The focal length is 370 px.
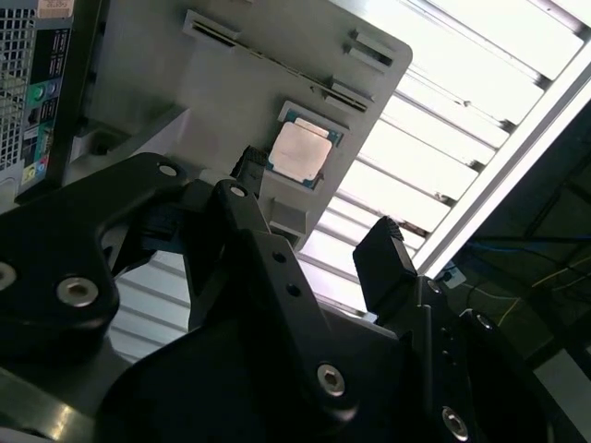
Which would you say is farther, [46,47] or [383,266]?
[46,47]

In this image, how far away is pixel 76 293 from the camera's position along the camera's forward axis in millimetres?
61

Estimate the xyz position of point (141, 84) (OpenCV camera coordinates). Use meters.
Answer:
(-0.121, -0.107, 0.289)

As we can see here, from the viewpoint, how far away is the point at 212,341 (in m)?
0.072

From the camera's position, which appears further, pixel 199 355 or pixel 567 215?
pixel 567 215

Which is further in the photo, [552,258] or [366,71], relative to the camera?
[552,258]

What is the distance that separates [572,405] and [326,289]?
1648 mm

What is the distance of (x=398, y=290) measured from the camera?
0.420 ft

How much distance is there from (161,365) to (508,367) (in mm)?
90

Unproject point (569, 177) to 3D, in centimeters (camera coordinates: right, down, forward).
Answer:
(89.4, -13.4, 117.4)

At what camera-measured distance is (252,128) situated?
0.997 feet

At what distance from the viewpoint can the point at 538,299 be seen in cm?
138.6

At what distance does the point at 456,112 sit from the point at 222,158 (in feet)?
0.660

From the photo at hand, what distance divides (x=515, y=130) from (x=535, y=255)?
1.223m

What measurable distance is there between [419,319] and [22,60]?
27.3 cm

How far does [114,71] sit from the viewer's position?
0.934 feet

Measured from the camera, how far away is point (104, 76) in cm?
28.6

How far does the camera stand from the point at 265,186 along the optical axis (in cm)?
33.0

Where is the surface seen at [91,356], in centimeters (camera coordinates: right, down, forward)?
(-3.4, 2.3, 6.1)

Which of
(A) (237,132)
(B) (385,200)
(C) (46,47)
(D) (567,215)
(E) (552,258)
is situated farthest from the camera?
(E) (552,258)

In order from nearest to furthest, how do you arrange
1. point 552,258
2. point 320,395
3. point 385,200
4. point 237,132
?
point 320,395 < point 237,132 < point 385,200 < point 552,258

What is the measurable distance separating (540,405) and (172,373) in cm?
8.8

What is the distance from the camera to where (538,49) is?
277 mm
